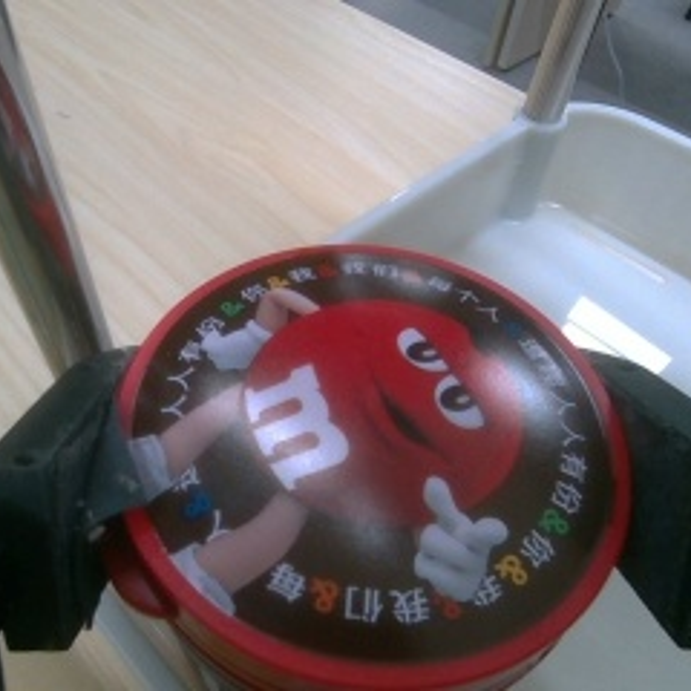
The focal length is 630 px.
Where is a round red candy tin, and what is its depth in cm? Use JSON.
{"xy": [372, 548], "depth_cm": 6.8}
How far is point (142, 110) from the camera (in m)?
0.32
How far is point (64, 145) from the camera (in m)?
0.30
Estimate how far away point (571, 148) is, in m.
0.21
